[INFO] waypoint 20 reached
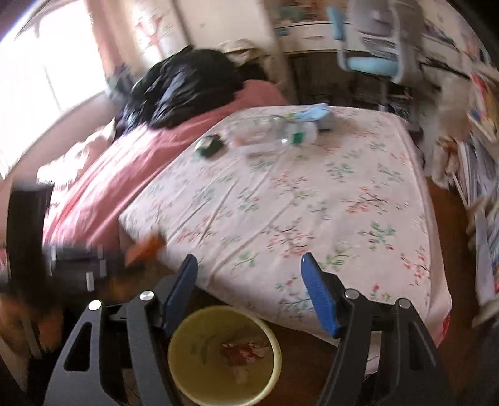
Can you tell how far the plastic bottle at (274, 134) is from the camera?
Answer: ~277 mm.
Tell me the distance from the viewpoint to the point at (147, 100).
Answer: ~673 mm.
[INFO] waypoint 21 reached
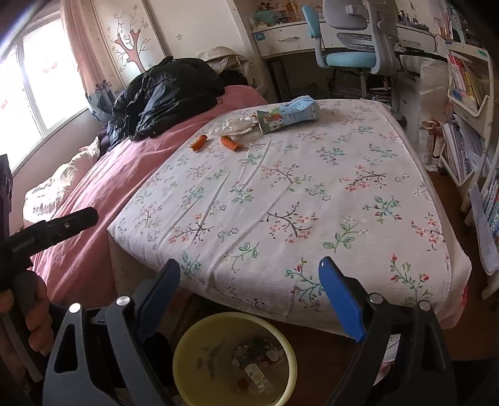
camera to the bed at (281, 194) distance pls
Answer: ~222 mm.
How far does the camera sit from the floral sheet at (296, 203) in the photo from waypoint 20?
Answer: ~223 mm.
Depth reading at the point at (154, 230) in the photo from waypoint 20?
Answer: ~254 mm.
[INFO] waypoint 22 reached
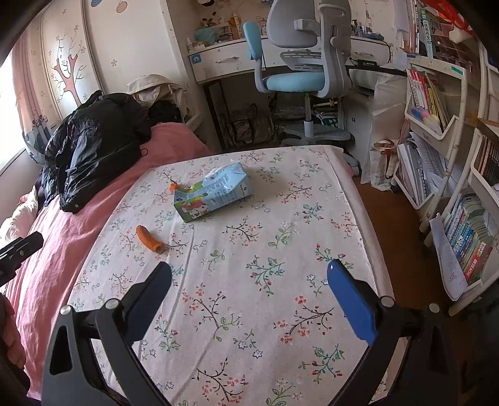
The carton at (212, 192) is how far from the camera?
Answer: ~288 mm.
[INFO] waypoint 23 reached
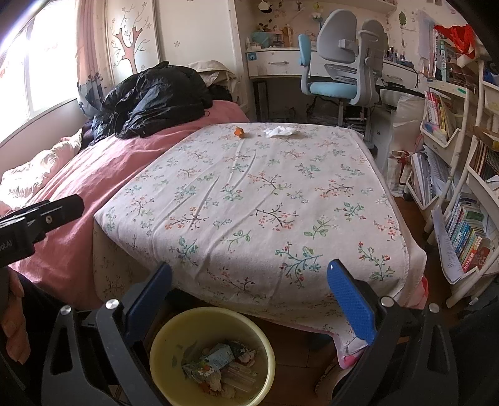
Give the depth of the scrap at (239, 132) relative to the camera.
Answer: ~475 mm.
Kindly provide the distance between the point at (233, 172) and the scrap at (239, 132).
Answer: ~195 mm.
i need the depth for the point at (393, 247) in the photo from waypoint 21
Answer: ~124 mm.
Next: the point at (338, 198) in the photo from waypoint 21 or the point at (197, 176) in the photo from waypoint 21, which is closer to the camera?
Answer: The point at (338, 198) in the photo from waypoint 21.
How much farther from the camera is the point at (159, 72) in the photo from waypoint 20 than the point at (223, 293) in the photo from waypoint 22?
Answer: 412 mm.
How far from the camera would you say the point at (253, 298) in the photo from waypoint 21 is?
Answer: ~167 mm.
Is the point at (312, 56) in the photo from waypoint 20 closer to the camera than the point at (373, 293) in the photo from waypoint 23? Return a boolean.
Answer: False
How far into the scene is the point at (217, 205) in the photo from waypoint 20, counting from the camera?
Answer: ~259 mm.
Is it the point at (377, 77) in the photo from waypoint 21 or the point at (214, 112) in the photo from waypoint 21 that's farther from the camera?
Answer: The point at (377, 77) in the photo from waypoint 21.
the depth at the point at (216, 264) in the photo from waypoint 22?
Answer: ~237 mm.
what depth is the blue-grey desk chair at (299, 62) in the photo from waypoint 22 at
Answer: ~572 mm.
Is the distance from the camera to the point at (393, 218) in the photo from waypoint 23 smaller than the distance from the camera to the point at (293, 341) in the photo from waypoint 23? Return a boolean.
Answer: True
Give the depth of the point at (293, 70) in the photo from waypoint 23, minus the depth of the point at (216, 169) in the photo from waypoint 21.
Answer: 663 mm.
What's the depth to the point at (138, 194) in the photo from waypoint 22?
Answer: ~402 mm.
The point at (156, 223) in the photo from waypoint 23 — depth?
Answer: ~240 mm.
